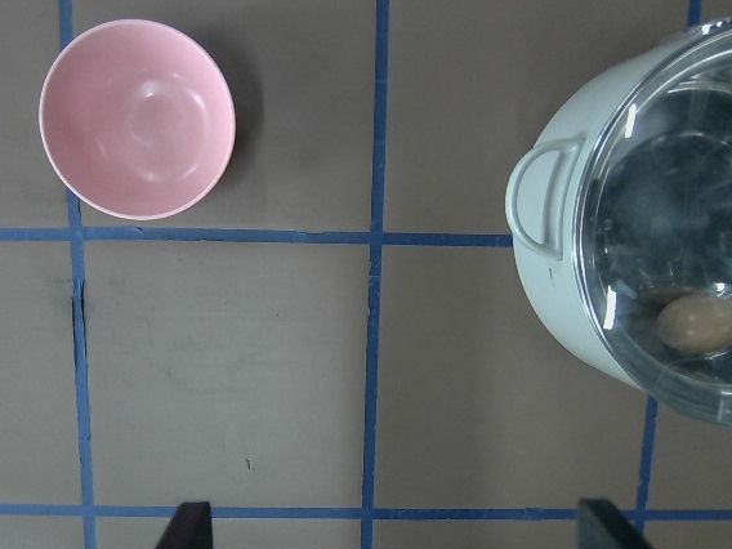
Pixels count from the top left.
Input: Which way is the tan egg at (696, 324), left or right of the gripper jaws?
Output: Right, judging by the image.
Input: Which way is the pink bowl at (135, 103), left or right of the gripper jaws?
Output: Left, judging by the image.
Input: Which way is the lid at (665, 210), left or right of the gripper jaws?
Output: Right, judging by the image.
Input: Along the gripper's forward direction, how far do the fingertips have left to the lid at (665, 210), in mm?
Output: 297 millimetres forward.
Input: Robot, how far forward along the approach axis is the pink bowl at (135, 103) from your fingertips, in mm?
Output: 314 millimetres along the approach axis.
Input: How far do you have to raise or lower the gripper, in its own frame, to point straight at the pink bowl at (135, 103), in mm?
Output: Shift 175 millimetres up.
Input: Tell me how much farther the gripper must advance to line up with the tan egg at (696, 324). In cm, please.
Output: Roughly 26.4 centimetres.
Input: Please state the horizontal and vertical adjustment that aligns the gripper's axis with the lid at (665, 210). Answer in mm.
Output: The gripper should go 229 millimetres right and 93 millimetres up.
